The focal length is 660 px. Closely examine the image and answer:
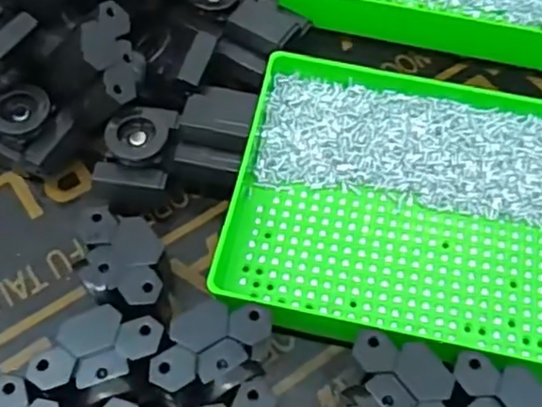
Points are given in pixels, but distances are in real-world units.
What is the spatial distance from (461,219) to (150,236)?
16.2cm

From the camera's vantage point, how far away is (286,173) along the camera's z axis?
1.179ft

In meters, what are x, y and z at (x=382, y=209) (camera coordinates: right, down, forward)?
(0.059, 0.003, 0.354)

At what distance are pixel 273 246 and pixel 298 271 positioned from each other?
0.063ft

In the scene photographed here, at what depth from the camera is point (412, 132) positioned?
363 millimetres

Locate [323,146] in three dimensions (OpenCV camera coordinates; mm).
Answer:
(28, -31, 362)

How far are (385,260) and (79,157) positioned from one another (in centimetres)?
17.9

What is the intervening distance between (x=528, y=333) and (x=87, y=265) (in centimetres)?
21.3

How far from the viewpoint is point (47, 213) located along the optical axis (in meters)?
0.360

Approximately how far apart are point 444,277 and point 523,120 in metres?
0.101

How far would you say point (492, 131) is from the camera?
362mm

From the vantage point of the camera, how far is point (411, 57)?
1.387 feet

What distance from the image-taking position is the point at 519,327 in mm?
326

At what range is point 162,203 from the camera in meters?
0.366

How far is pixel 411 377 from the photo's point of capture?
283 millimetres

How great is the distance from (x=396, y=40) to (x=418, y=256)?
0.528ft

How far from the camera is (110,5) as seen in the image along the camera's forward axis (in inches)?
13.67

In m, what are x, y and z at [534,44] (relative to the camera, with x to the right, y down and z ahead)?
(0.167, -0.101, 0.424)
